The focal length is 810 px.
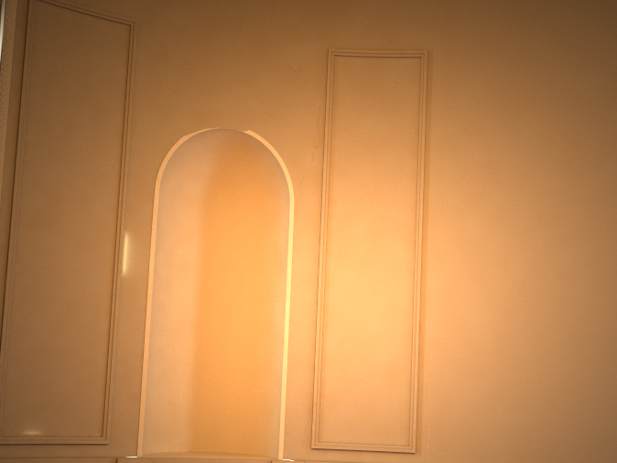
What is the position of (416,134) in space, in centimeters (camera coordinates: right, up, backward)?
(76, 67, -577)

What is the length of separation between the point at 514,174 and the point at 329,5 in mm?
1816

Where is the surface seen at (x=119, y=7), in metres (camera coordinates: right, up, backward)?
(-1.26, 1.48, -5.61)

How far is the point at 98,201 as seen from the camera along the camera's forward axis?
5.34 meters

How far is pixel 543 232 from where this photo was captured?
212 inches

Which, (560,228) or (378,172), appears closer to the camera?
(560,228)

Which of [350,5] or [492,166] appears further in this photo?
[350,5]

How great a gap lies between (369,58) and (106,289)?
8.06ft

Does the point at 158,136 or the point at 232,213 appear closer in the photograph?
the point at 158,136

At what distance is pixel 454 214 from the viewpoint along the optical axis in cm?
560

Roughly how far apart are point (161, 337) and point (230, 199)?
116 centimetres

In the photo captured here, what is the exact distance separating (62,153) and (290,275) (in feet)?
5.51

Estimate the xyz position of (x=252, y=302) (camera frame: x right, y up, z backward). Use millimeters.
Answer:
(-410, -518, -5912)

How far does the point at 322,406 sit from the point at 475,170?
76.1 inches

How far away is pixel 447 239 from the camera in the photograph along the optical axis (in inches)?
220

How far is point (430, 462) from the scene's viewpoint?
17.4 ft

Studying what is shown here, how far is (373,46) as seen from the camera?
19.5 feet

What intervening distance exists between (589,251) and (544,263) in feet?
0.97

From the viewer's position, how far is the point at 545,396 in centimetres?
516

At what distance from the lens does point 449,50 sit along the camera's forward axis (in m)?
5.84

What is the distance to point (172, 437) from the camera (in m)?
5.64
